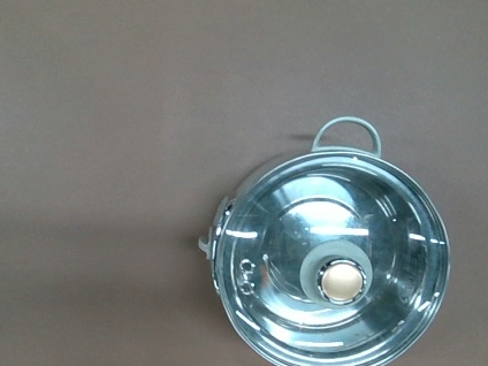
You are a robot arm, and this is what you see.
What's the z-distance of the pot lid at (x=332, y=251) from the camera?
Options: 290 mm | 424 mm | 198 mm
424 mm
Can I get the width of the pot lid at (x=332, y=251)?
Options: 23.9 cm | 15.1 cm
23.9 cm
